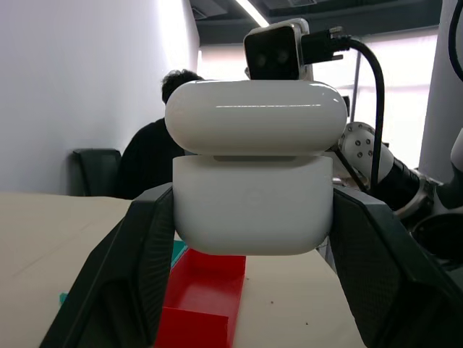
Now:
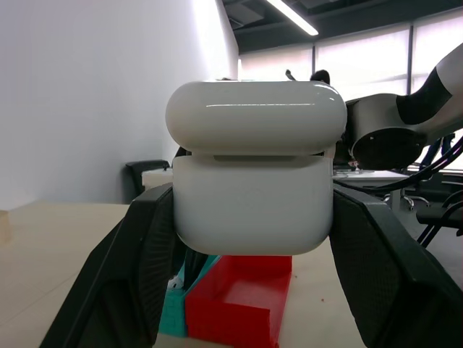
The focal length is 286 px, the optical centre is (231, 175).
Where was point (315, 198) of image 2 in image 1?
moved
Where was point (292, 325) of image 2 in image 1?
[245, 329]
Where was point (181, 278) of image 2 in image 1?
hidden
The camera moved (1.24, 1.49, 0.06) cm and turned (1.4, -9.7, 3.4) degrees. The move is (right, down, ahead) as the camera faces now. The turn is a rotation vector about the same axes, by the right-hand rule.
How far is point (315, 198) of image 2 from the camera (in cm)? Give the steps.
Match in image 1: it moved, so can't triangulate
Depth by eye ≈ 8.3 cm
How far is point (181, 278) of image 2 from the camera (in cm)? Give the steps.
Match in image 1: hidden, so can't triangulate
Depth by eye ≈ 28.9 cm
